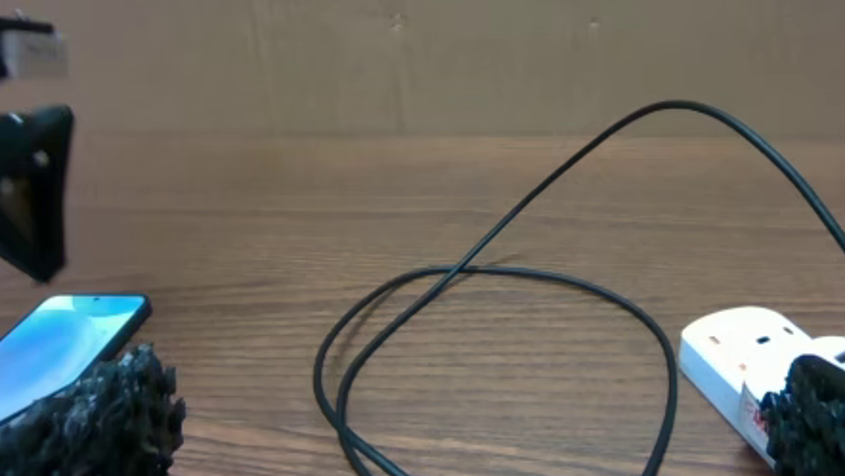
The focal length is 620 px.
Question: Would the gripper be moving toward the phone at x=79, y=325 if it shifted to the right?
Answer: nope

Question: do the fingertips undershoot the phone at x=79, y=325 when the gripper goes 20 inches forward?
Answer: nope

